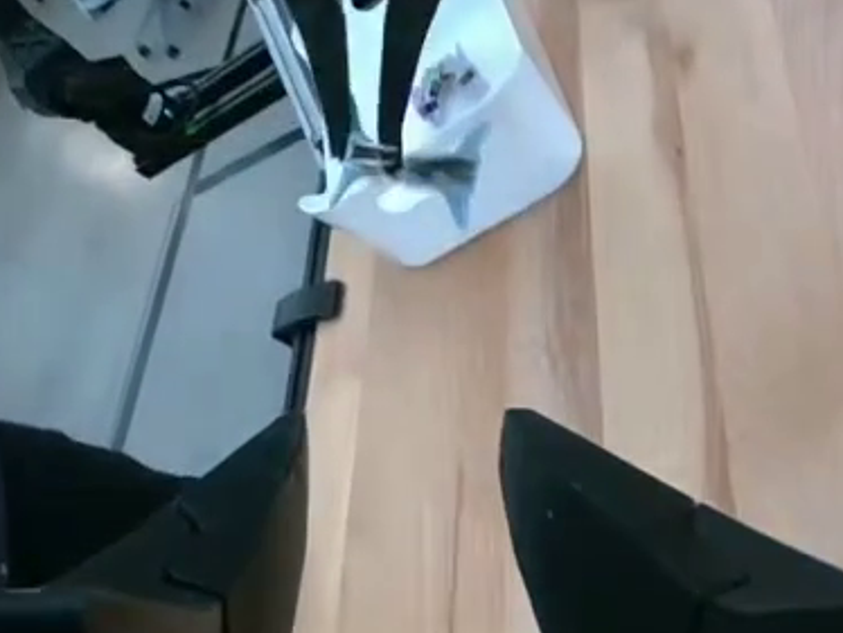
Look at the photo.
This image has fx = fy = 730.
side offset from the gripper to the white tray at (x=510, y=156) (inches; use signs: + is right): 3.0
TCP approach distance the white tray at (x=510, y=156) (inches): 10.4
in-hand camera vertical offset from the tool axis to the white tray at (x=510, y=156) (inches; use signs: + is down): -0.1
